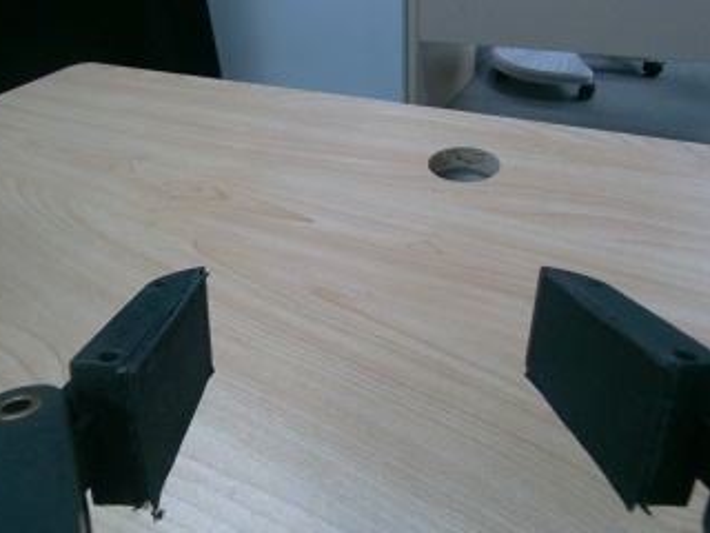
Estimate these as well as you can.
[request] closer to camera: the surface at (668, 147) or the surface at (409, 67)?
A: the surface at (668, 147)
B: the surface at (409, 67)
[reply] A
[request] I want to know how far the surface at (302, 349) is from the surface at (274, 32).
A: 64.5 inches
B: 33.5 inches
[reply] A
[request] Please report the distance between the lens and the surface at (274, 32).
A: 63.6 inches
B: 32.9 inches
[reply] A
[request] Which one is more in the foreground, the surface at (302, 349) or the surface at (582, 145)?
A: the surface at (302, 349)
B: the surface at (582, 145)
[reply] A
